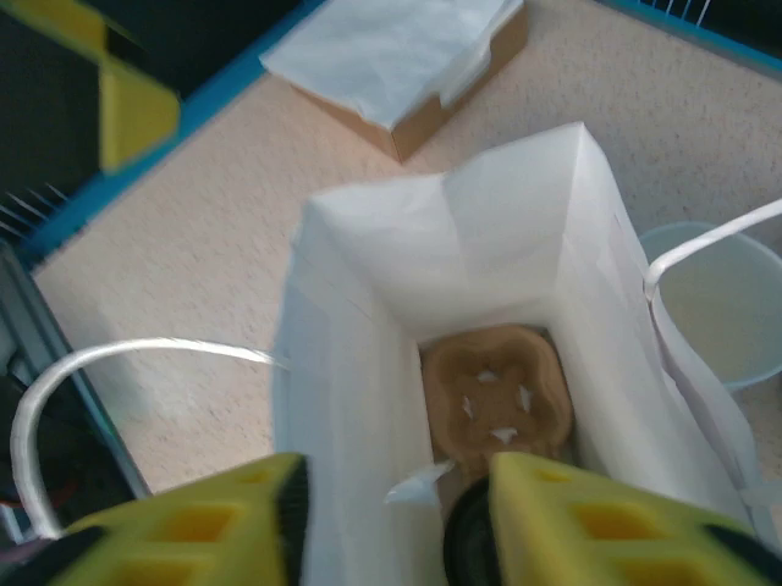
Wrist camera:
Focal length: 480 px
Right now, the brown moulded cup carrier is 32 cm from the gripper tips.
The side-to-side move that centers the gripper on the pale green cup is 17 cm to the right.
The remaining forward travel before the fingers are even with the takeout coffee is 10 cm.
Relative to the end effector, the takeout coffee falls on the right.
In the eye-in-hand camera, the up/down gap between the gripper's aim and the takeout coffee is 17 cm down.
